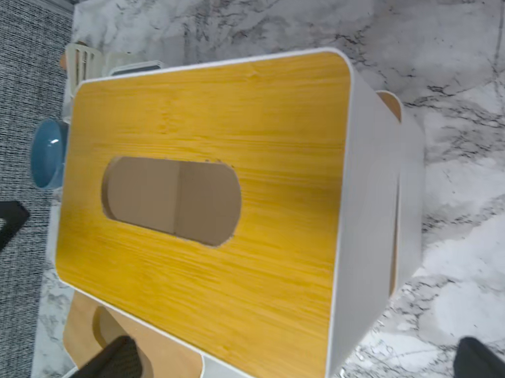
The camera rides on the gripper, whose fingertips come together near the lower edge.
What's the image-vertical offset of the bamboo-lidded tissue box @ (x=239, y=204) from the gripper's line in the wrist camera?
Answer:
0.3 inches up.
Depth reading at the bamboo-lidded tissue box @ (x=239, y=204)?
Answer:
6.0 inches.
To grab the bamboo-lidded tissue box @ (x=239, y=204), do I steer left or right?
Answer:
Left.
